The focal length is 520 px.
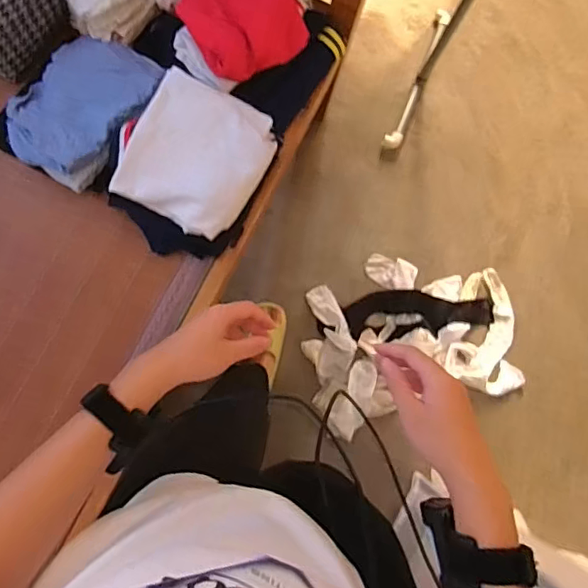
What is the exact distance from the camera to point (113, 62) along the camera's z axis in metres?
0.849

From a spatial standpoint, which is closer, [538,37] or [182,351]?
[182,351]

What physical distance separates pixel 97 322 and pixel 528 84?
126.3 centimetres

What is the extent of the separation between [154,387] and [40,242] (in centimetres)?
58.6

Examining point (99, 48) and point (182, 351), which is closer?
point (182, 351)

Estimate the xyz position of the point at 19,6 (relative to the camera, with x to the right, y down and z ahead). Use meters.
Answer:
(-0.462, -0.484, 0.780)

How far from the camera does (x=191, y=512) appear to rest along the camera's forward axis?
0.420 meters

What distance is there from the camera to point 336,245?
1.314 meters

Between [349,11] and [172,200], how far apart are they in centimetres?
46.4

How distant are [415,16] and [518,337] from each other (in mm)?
921

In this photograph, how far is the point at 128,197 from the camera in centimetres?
80.4

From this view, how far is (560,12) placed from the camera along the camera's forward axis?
1425 millimetres

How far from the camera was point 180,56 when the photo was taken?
866mm

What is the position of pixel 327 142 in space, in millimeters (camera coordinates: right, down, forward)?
(85, -414, 1355)

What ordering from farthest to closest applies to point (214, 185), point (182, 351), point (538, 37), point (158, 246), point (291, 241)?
point (538, 37) > point (291, 241) > point (158, 246) > point (214, 185) > point (182, 351)

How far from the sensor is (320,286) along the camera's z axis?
1301mm

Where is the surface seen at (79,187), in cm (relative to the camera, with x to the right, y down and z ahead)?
(-37.7, -19.0, 86.4)

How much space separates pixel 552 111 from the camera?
141.1 cm

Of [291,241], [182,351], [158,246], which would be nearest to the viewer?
[182,351]

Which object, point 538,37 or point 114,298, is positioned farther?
point 538,37

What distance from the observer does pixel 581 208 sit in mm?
1383

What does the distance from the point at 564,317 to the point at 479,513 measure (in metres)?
1.090

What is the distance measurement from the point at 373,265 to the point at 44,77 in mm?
854
